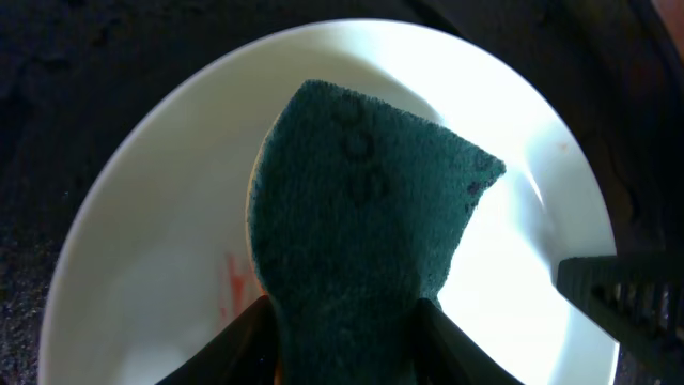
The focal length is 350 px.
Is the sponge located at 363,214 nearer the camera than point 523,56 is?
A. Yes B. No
A. Yes
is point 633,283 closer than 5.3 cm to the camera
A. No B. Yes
A. No
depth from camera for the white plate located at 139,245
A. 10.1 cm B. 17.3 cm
A. 10.1 cm
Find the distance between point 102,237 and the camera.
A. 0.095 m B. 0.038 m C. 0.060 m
A. 0.095 m
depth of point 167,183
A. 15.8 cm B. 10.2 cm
B. 10.2 cm
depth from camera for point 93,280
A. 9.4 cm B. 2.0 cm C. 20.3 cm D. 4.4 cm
A. 9.4 cm
